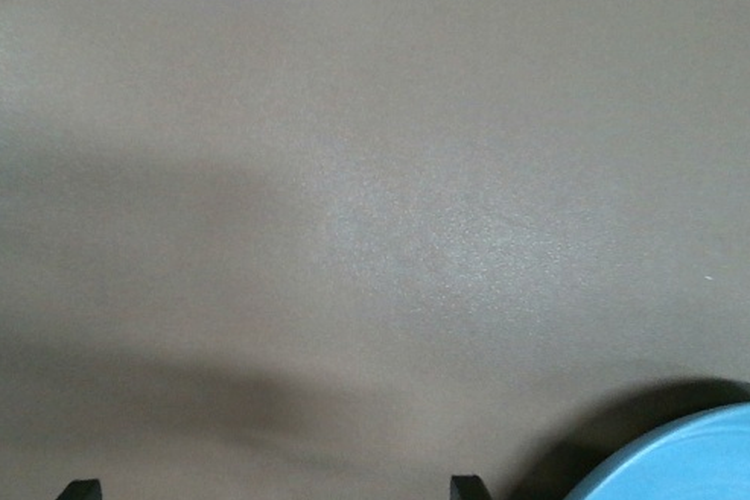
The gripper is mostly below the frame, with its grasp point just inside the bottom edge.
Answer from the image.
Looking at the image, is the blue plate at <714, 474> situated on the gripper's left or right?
right
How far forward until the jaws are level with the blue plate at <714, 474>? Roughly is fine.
approx. 0.06 m
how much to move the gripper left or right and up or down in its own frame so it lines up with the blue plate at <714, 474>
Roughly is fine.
right: 0.17 m and down: 0.03 m
